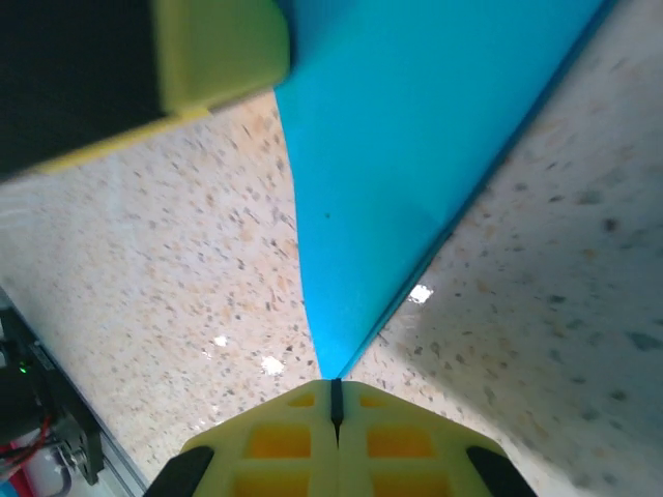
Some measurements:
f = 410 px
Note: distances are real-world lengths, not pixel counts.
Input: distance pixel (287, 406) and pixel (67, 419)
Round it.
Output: Roughly 34 cm.
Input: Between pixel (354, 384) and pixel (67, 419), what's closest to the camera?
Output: Pixel (354, 384) is in front.
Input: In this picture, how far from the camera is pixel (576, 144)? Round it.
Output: Maybe 7 cm.
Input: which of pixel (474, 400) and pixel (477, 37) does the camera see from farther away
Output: My answer is pixel (474, 400).
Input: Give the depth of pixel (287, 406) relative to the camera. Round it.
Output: The camera is 8 cm from pixel (287, 406).
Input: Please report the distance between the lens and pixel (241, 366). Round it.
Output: About 15 cm from the camera.
